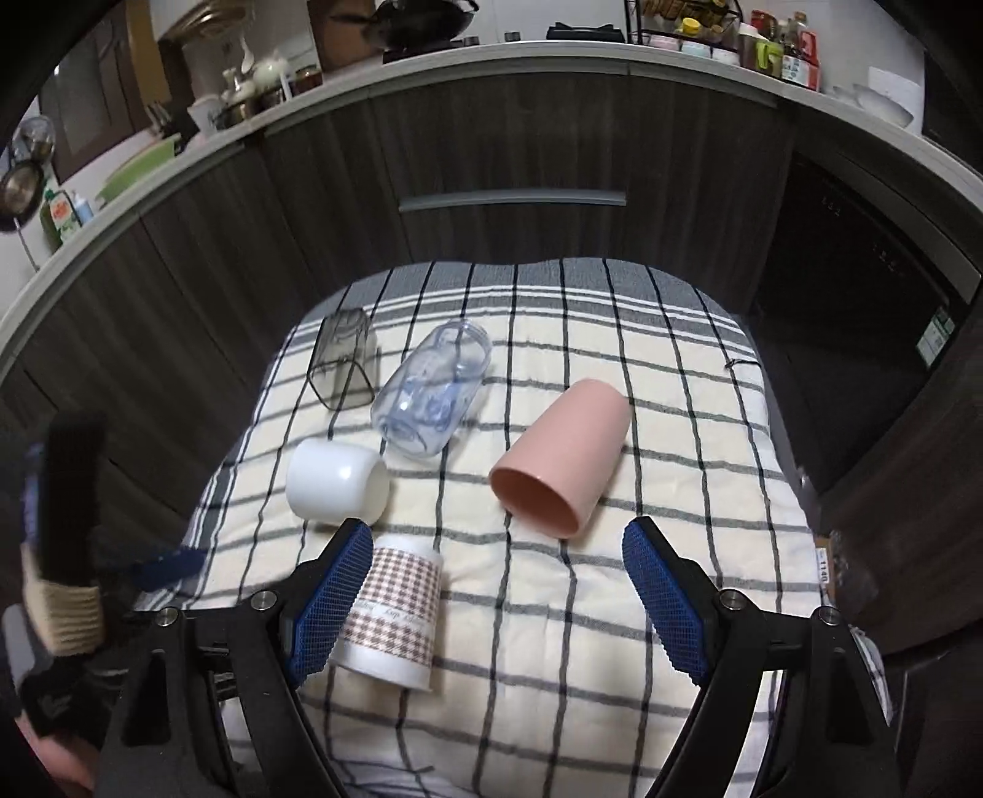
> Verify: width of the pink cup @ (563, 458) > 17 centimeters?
nope
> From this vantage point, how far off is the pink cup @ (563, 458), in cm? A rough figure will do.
23 centimeters
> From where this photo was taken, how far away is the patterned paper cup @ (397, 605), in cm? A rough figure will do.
20 centimeters
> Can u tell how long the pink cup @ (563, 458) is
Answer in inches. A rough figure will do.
5 inches
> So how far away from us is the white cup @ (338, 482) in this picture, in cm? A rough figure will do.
25 centimeters
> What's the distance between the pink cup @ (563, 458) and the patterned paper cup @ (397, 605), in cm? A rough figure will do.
14 centimeters
